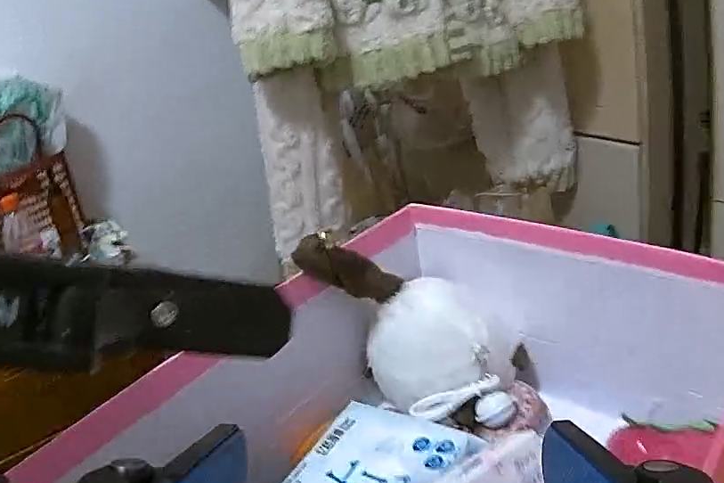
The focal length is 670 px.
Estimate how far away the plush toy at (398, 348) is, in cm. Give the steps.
Actual size ≈ 6.3 cm
Endpoints: (383, 395), (423, 277)
Size in the image = √((423 − 383)² + (395 − 277)²) = 125 px
Depth = focal length × actual size / size in the image = 670 × 6.3 / 125 = 33.8 cm
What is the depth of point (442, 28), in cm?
88.8
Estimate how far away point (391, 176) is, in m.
1.48
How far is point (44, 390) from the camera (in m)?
0.97
